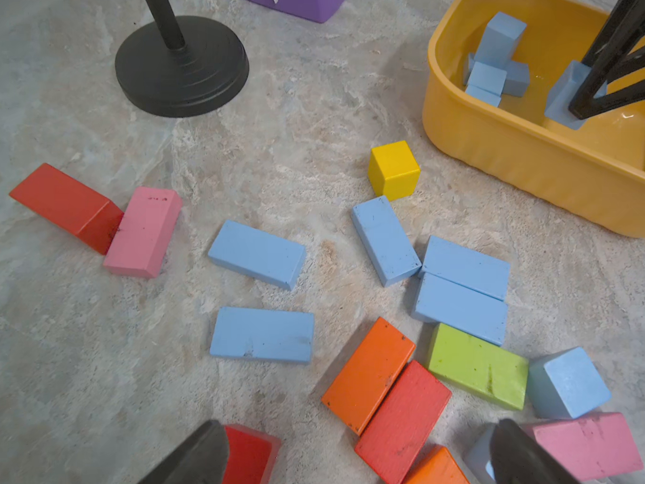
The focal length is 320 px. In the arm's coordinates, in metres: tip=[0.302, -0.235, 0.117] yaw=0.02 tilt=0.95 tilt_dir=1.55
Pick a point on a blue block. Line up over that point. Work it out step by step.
Blue block: pixel (560, 100)
Going straight down, the gripper lands at: (352, 426)
Error right in the image: about 0.151 m
Error up in the image: about 0.201 m
Image right, in the arm's axes = (cos(yaw), sin(yaw)) = (cos(0.02), sin(0.02)) = (1.000, 0.020)
Image up, in the arm's axes = (-sin(yaw), cos(yaw)) = (-0.020, 1.000)
Move = error right * image right + error up * image up = 0.151 * (1.000, 0.020) + 0.201 * (-0.020, 1.000) = (0.147, 0.204) m
Target = tip + move = (0.302, -0.235) + (0.147, 0.204) = (0.449, -0.031) m
Distance to move = sqrt(0.147^2 + 0.204^2) = 0.251 m
Already lined up (within 0.02 m)? 0.251 >= 0.02, so no
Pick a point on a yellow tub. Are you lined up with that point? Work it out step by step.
Yellow tub: pixel (534, 151)
Going straight down, the gripper lands at: (352, 426)
Error right in the image: about 0.123 m
Error up in the image: about 0.158 m
Image right, in the arm's axes = (cos(yaw), sin(yaw)) = (cos(0.02), sin(0.02)) = (1.000, 0.020)
Image up, in the arm's axes = (-sin(yaw), cos(yaw)) = (-0.020, 1.000)
Move = error right * image right + error up * image up = 0.123 * (1.000, 0.020) + 0.158 * (-0.020, 1.000) = (0.120, 0.160) m
Target = tip + move = (0.302, -0.235) + (0.120, 0.160) = (0.422, -0.075) m
Distance to move = sqrt(0.120^2 + 0.160^2) = 0.200 m
Lined up (within 0.02 m)? 0.200 >= 0.02, so no
